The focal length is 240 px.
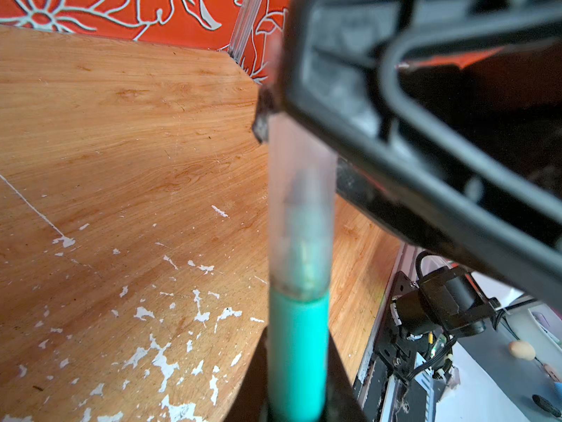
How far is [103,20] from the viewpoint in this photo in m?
0.477

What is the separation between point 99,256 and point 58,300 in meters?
0.048

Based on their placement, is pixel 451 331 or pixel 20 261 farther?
pixel 451 331

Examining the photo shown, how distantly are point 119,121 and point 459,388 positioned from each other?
0.693m

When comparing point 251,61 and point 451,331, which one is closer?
point 451,331

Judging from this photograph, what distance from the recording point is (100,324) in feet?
0.769

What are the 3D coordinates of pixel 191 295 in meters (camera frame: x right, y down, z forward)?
(-0.104, 0.092, 0.286)

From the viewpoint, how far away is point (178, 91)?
486 millimetres

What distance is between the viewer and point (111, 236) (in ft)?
0.921

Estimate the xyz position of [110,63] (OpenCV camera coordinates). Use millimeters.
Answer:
(-310, -252, 437)

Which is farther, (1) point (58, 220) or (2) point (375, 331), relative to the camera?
(2) point (375, 331)

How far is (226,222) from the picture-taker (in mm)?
367

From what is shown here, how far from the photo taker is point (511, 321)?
1.958 feet

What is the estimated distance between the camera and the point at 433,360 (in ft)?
1.254

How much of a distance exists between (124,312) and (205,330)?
0.272 feet

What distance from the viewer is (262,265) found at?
13.91 inches

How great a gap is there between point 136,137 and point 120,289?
22.4 cm
